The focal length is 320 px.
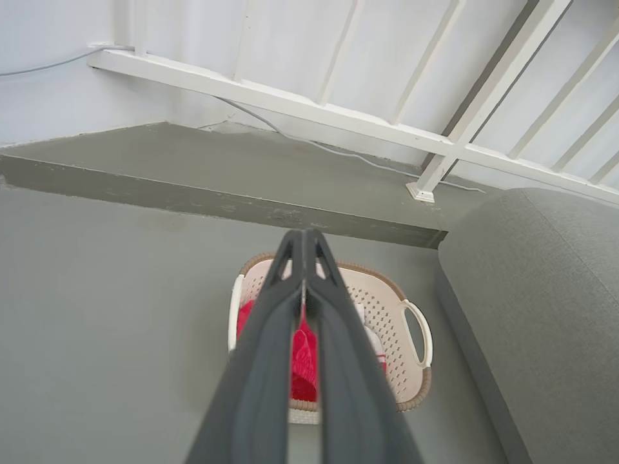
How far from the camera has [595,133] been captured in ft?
2.994

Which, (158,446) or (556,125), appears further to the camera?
(556,125)

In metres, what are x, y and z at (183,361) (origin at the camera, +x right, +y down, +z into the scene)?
(-0.199, 0.204, 0.491)

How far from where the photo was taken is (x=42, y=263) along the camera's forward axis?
51.5cm

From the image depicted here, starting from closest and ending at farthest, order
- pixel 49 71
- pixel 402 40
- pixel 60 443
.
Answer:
1. pixel 60 443
2. pixel 49 71
3. pixel 402 40

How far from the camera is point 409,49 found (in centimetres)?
76.5

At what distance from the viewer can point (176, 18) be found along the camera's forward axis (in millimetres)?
653

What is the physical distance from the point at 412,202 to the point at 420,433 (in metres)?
0.599

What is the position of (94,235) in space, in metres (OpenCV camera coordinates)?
(-0.418, 0.007, 0.587)

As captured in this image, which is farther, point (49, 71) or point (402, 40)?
point (402, 40)

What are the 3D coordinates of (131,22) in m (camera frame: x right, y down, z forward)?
(-0.342, -0.403, 0.563)

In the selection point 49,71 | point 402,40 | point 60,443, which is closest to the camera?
point 60,443

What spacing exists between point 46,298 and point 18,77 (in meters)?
0.388

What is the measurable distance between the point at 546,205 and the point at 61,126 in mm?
955

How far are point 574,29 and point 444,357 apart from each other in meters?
0.943

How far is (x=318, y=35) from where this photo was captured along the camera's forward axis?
808mm

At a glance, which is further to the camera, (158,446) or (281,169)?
(281,169)

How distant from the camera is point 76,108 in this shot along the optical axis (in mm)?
611

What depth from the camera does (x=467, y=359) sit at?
638 millimetres

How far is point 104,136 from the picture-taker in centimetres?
68.3

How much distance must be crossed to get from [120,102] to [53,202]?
0.266 metres

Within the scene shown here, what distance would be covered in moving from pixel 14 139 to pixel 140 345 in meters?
0.475

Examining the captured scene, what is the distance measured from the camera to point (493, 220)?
2.019ft
